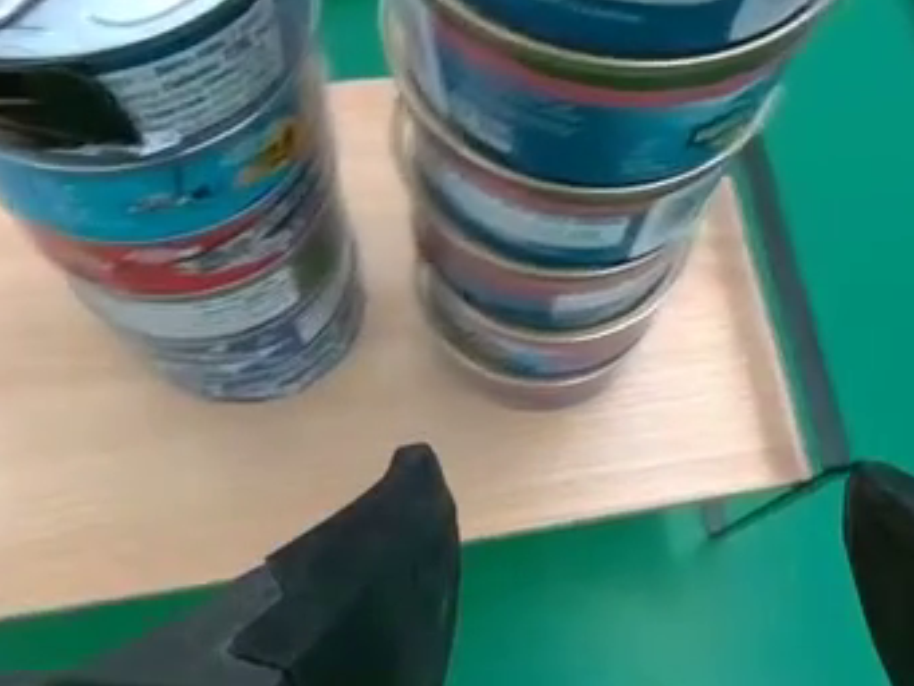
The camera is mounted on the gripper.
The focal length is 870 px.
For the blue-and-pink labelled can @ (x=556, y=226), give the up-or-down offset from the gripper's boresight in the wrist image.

13 millimeters up

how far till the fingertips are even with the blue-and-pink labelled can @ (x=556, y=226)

89 millimeters

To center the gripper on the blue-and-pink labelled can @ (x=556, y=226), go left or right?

left

